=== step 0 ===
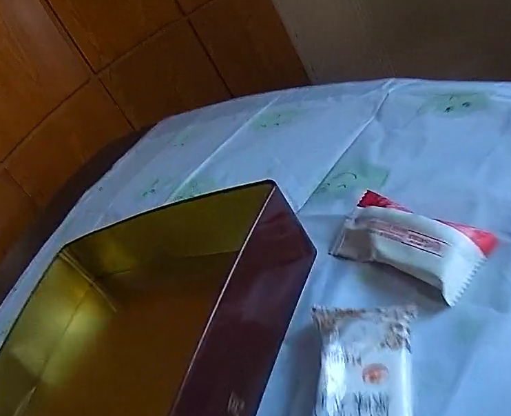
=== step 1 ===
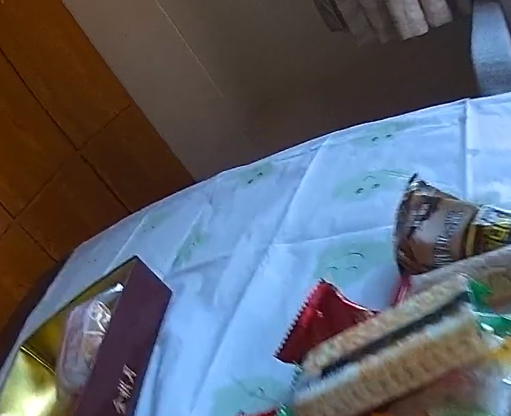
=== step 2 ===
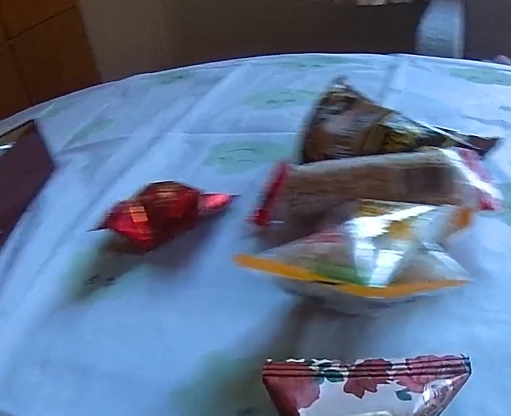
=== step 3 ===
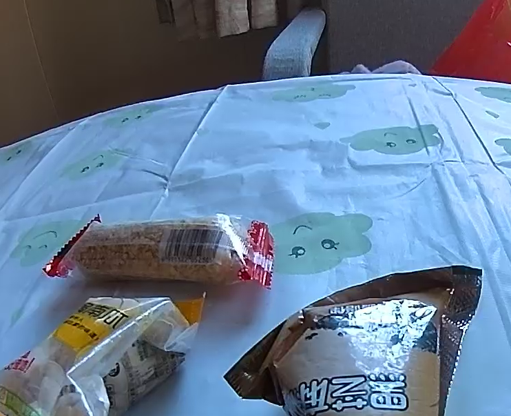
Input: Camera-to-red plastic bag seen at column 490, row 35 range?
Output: 528 millimetres
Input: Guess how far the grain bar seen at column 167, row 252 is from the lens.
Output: 181 millimetres
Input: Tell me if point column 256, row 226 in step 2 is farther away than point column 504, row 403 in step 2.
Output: Yes
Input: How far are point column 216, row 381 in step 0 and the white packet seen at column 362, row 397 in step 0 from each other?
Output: 63 millimetres
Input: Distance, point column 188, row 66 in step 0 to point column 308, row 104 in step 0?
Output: 1119 millimetres
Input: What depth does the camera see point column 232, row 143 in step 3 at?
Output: 306 millimetres
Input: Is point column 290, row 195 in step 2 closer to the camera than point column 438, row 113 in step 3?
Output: Yes
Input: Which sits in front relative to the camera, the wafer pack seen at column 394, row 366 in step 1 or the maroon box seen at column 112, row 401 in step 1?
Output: The wafer pack
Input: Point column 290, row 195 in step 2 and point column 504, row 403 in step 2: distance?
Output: 140 millimetres
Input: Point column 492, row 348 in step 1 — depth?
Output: 133 millimetres
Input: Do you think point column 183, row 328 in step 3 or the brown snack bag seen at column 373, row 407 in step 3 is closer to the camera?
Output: The brown snack bag seen at column 373, row 407 in step 3
